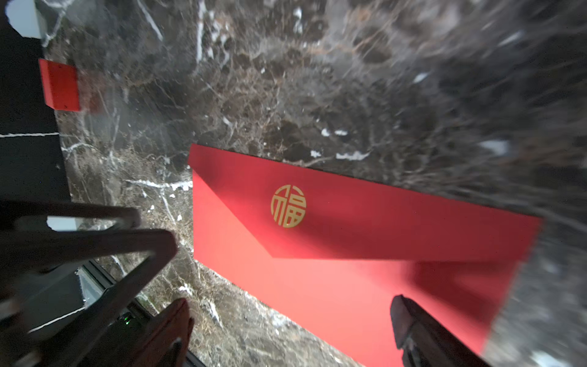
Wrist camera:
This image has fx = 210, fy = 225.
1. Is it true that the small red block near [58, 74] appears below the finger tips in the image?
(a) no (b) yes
(a) no
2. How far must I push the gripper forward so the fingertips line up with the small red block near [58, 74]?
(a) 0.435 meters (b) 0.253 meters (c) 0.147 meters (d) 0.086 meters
(b) 0.253 meters
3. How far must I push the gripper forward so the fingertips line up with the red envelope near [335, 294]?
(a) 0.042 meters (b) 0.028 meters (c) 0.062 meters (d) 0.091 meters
(b) 0.028 meters
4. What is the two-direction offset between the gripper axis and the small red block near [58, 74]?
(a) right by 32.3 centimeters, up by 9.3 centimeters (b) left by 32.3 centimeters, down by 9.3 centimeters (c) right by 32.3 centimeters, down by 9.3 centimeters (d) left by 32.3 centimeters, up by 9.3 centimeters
(d) left by 32.3 centimeters, up by 9.3 centimeters
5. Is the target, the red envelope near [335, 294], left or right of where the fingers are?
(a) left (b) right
(b) right
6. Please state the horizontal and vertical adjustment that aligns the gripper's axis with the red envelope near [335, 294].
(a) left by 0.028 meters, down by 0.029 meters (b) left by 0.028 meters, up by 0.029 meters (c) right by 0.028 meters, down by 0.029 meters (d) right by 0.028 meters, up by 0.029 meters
(c) right by 0.028 meters, down by 0.029 meters
